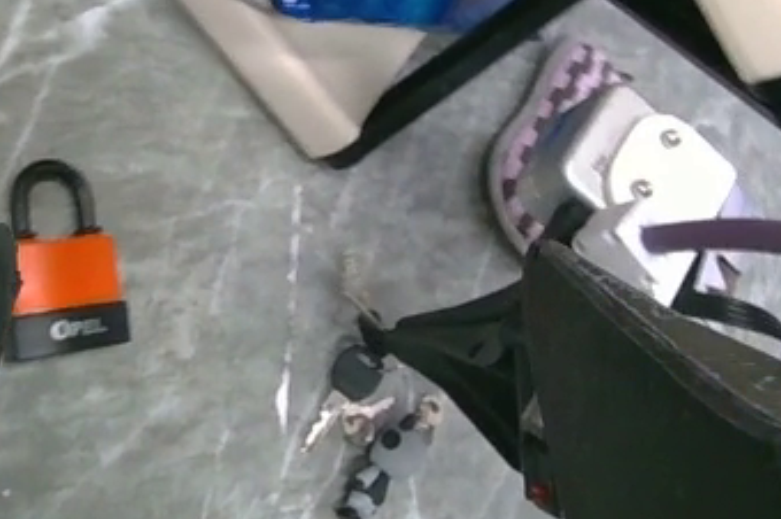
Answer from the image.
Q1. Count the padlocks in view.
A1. There is one padlock.

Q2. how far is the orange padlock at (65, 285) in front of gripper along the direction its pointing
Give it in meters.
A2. about 0.086m

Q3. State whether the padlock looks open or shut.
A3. The padlock looks shut.

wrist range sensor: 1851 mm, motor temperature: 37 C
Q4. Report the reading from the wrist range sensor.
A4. The wrist range sensor reads 1851 mm.

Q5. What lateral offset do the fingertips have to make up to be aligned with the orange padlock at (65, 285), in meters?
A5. 0.081m to the left

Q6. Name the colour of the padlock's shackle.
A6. Black

